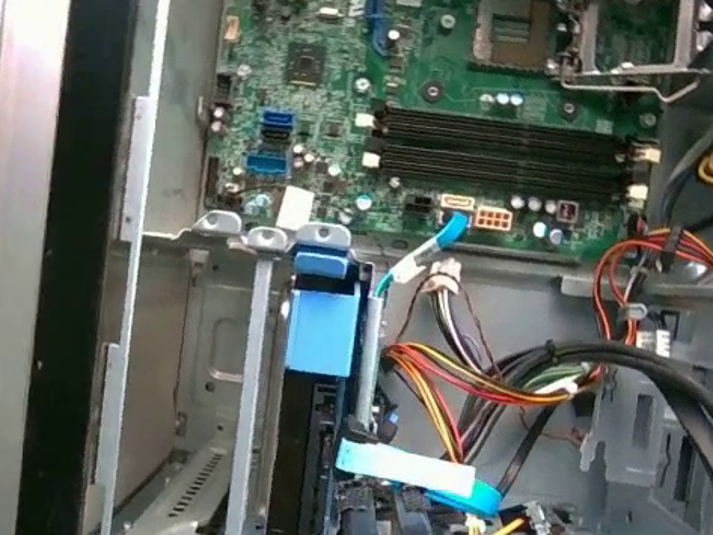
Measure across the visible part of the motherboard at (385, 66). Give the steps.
Actual span ~ 24.5 cm
Endpoints: (220, 49), (661, 95)
Apparent span = sqrt((661 - 220)**2 + (95 - 49)**2) = 443 px
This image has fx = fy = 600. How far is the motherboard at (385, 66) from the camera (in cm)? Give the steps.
Depth = focal length * actual span / apparent span = 600 * 24.5 / 443 = 33.2 cm
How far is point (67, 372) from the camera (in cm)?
17.8
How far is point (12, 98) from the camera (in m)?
0.36
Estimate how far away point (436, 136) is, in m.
0.33
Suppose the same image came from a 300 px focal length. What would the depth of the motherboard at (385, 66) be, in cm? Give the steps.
Depth = focal length * actual span / apparent span = 300 * 24.5 / 443 = 16.6 cm
